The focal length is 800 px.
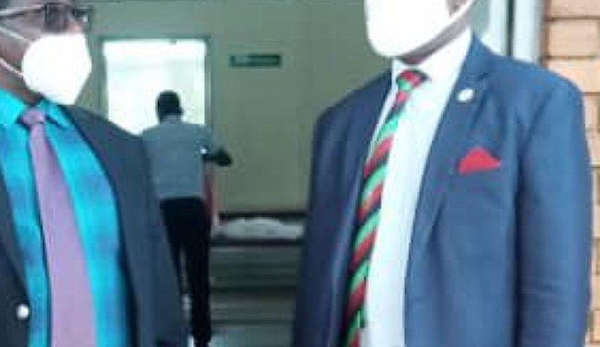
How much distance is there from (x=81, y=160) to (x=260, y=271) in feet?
17.7

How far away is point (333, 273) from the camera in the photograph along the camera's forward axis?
1.43 meters

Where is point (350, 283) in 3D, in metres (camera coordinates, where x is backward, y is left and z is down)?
(-1.43, -0.09, 0.19)

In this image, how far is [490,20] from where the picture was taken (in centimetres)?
188

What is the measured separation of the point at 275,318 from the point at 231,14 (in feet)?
9.63

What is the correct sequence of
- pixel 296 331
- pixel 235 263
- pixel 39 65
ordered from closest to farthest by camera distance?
pixel 39 65 < pixel 296 331 < pixel 235 263

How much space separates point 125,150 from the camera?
1.40m

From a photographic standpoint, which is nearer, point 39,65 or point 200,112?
point 39,65

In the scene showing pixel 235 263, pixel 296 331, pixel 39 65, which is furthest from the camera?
pixel 235 263

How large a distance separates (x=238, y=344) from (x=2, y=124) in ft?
13.1

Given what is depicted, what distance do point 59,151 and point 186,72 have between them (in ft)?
20.2

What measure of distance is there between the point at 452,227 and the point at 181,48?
20.7 ft

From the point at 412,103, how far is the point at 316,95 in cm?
596

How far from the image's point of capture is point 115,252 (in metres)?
1.32

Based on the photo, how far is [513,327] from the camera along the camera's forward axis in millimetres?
1328

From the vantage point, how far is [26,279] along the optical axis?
1202 mm

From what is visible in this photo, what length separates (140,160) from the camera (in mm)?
1417

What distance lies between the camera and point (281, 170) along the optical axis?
294 inches

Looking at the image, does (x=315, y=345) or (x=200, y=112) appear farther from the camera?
(x=200, y=112)

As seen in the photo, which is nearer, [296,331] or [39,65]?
[39,65]

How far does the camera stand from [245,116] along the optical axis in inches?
290

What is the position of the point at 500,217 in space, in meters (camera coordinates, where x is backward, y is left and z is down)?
(-1.29, -0.31, 0.07)

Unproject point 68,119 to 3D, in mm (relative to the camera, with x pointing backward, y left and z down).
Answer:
(-1360, 406, -94)
